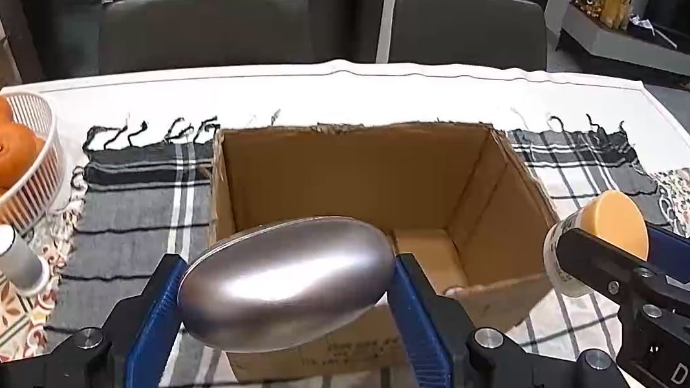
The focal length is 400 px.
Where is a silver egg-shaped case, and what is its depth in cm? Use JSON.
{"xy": [285, 283], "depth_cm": 9.7}
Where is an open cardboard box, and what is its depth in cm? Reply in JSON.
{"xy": [473, 173], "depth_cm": 33.5}
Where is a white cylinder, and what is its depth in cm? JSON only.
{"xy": [17, 258], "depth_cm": 31.1}
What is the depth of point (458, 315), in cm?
8.4
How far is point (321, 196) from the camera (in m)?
0.345
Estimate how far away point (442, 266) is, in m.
0.362
